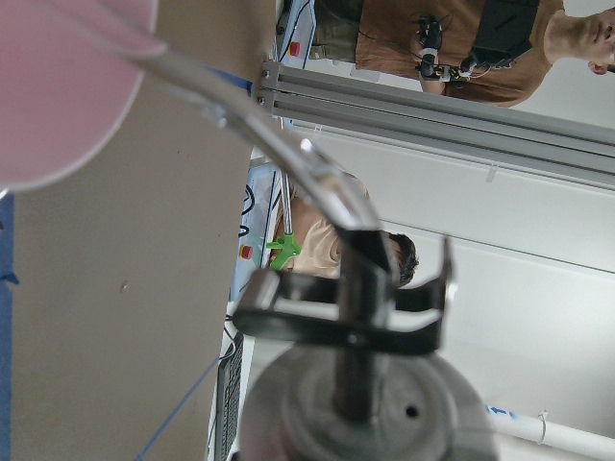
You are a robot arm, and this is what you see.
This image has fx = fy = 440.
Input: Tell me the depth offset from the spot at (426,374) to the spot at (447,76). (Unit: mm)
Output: 1079
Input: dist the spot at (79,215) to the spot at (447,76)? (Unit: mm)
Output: 1195
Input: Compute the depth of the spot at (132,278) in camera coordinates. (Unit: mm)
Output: 369
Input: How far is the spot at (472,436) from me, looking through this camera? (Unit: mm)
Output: 165
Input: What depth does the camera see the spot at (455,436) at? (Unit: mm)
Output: 165
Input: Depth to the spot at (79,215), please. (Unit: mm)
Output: 284
